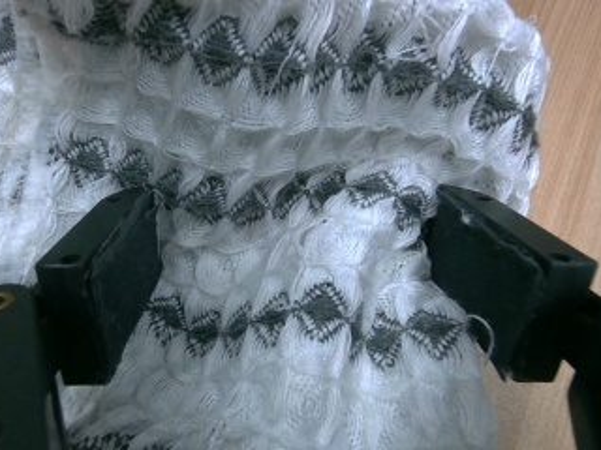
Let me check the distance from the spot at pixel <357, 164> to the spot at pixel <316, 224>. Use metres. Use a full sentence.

The straight-line distance between the spot at pixel <357, 164> and the spot at pixel <316, 224> is 0.015 m.

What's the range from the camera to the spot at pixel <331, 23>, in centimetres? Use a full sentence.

From the lens, the spot at pixel <331, 23> is about 7.4 cm away.

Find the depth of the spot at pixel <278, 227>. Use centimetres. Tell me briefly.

The spot at pixel <278, 227> sits 8.3 cm from the camera.

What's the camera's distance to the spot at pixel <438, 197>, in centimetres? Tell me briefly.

The spot at pixel <438, 197> sits 8.5 cm from the camera.

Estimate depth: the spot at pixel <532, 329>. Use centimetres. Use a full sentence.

From the lens, the spot at pixel <532, 329> is about 6.4 cm away.

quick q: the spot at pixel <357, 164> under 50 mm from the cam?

no

